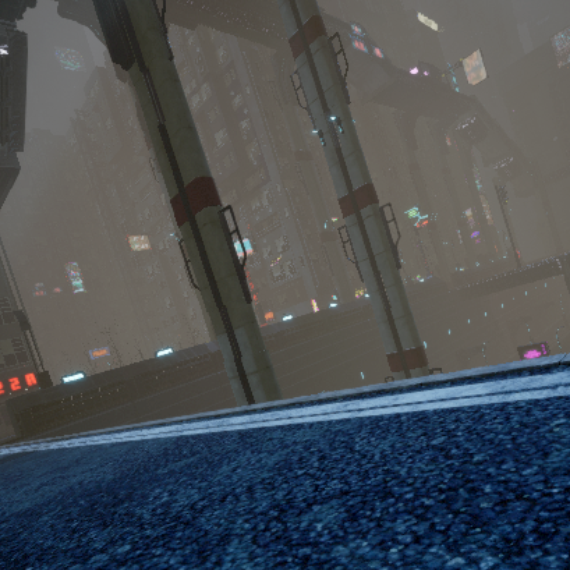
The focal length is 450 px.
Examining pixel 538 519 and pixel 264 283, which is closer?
pixel 538 519

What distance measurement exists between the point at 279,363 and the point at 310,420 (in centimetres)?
3009

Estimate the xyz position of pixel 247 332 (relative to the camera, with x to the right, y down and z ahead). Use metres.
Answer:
(-1.32, 1.80, 16.16)

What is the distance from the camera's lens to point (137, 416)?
84.7 feet

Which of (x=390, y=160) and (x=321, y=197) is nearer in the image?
(x=321, y=197)

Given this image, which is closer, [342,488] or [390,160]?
[342,488]

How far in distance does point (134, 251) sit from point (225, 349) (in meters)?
66.6

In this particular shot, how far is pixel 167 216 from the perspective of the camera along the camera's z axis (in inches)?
2886

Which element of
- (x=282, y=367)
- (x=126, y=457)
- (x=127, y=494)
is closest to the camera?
(x=127, y=494)

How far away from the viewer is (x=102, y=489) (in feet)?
13.3

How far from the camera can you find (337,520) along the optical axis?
1.85 meters

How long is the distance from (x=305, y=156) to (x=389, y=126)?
34.5 metres

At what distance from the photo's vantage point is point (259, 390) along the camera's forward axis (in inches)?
631

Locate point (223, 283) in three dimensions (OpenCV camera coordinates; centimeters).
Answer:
(-218, 5, 1656)

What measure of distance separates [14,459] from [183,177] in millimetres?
10780

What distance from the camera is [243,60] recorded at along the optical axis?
186 ft

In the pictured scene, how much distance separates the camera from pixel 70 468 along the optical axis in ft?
19.8

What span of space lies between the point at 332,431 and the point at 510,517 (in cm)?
211

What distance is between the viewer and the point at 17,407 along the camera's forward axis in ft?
74.8

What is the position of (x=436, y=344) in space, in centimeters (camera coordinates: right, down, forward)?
(1764, 708, 5000)

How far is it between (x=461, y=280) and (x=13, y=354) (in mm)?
52192

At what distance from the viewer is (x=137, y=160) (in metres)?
76.6

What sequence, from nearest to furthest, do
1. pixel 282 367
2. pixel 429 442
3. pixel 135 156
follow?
pixel 429 442
pixel 282 367
pixel 135 156
